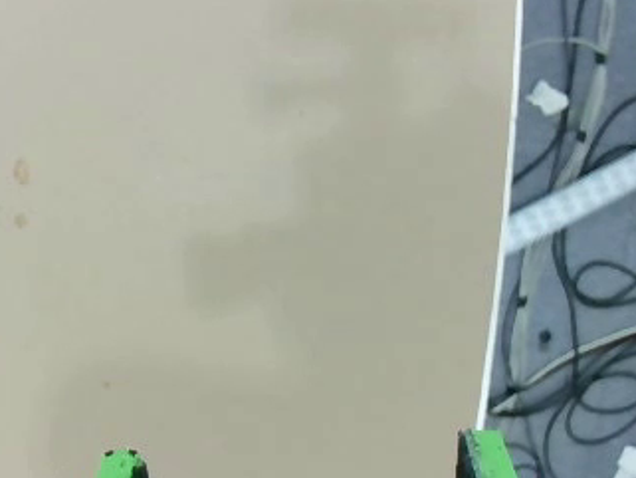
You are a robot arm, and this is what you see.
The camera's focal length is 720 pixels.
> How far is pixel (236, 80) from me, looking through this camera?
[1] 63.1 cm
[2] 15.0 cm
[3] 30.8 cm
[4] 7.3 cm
3
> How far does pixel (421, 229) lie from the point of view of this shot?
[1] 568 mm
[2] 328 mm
2
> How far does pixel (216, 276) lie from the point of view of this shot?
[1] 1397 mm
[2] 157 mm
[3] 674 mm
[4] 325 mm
4
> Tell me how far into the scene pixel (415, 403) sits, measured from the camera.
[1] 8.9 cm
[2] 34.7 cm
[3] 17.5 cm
2
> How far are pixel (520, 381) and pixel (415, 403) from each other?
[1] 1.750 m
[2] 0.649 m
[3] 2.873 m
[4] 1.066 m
4
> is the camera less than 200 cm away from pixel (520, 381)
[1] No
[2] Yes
2
